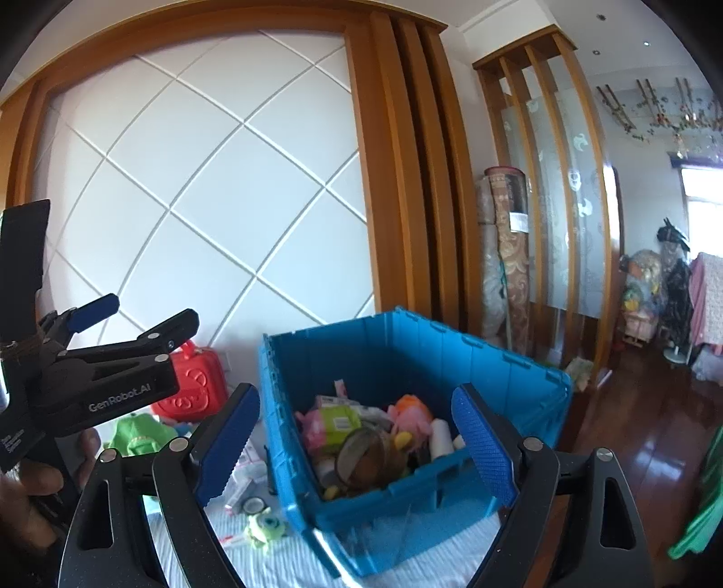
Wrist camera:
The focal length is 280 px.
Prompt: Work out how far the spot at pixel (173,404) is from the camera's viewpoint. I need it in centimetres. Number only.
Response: 72.1

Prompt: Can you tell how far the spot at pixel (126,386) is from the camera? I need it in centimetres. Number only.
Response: 8.5

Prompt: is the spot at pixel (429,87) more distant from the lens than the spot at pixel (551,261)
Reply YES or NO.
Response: NO.

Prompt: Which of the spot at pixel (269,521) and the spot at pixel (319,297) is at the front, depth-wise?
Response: spot at pixel (269,521)

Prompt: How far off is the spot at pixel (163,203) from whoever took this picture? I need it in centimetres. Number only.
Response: 76.3

